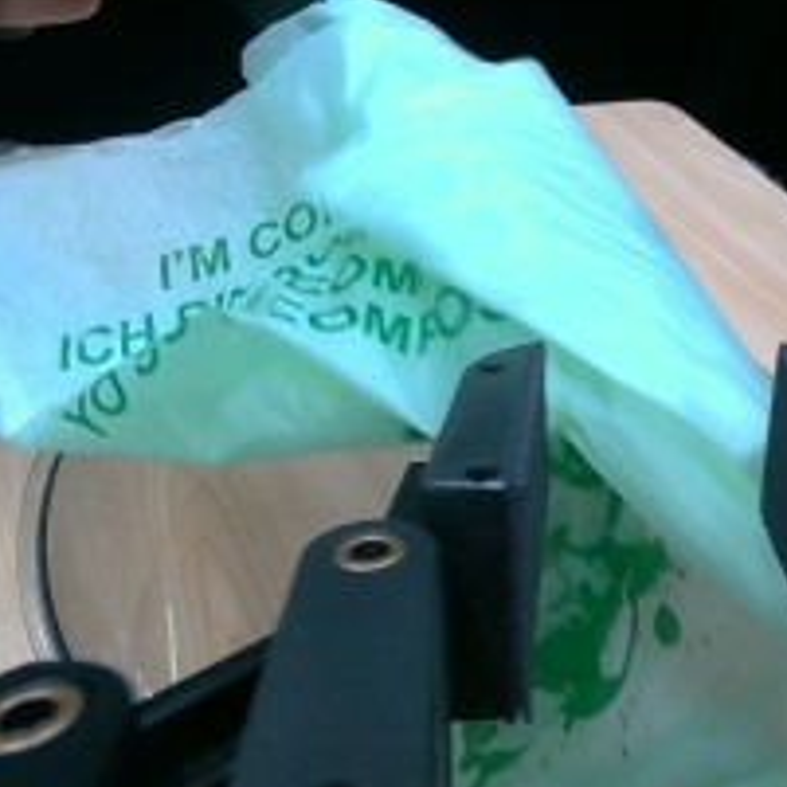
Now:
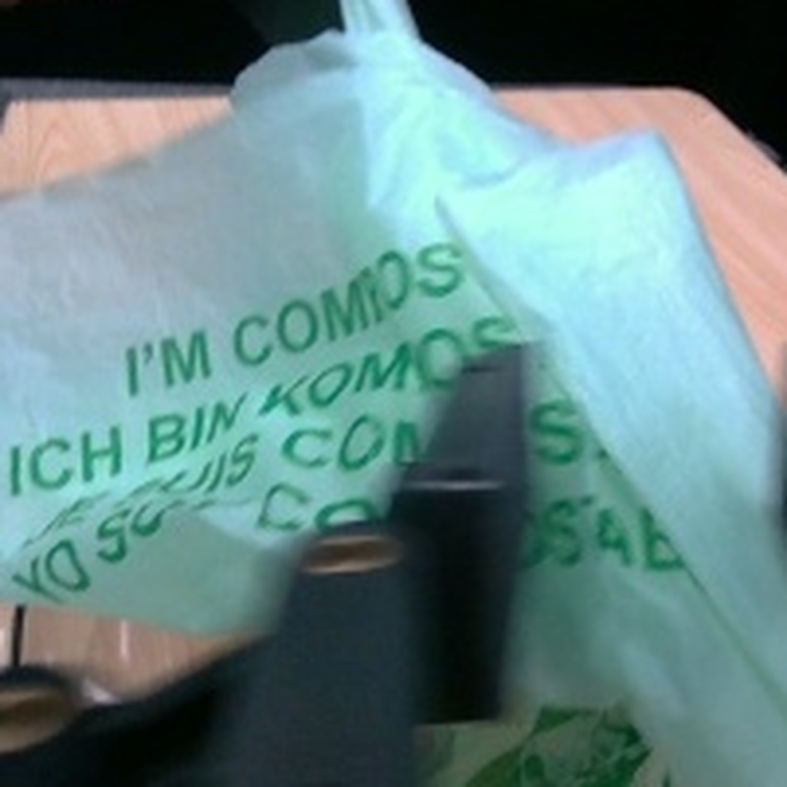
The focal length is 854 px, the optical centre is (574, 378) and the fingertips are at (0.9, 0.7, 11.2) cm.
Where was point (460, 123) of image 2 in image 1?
[419, 46]
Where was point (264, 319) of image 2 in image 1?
[275, 222]
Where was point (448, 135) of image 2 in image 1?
[409, 54]
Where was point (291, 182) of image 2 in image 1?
[297, 113]
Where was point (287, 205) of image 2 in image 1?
[295, 132]
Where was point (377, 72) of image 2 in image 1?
[354, 22]
